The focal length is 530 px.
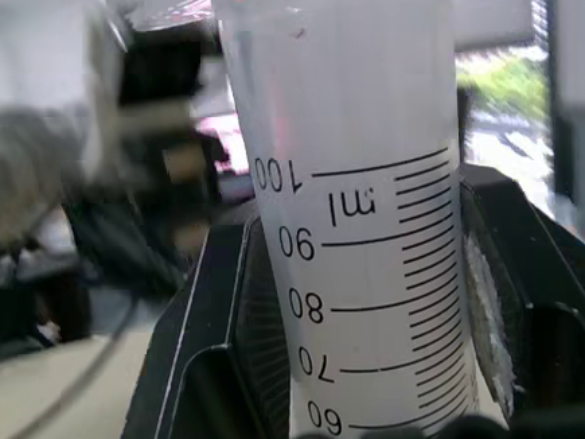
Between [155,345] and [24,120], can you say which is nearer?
[155,345]

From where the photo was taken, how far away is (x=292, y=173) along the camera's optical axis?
7.5cm

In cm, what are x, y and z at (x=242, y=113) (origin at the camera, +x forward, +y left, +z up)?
(8.0, 0.7, 1.6)

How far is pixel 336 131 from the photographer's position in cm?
7.2

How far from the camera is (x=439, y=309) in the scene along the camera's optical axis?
0.270 ft

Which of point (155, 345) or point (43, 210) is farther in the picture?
point (43, 210)

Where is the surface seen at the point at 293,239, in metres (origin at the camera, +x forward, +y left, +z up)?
(0.079, 0.000, -0.003)

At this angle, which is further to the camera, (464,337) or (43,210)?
(43,210)

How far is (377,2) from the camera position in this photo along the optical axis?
69 mm

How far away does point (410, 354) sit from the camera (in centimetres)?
8.3

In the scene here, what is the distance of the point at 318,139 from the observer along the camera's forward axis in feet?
0.238

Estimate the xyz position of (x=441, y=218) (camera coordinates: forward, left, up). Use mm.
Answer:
(79, -22, 0)

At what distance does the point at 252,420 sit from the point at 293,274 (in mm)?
22

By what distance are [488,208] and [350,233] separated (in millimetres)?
20

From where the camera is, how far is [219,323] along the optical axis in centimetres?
6.7

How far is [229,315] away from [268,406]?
0.55 inches

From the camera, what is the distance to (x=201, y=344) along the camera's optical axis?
6.4 centimetres

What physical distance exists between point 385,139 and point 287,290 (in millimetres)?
28

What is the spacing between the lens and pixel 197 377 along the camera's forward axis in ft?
0.208

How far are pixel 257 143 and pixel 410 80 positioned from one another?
0.078 feet
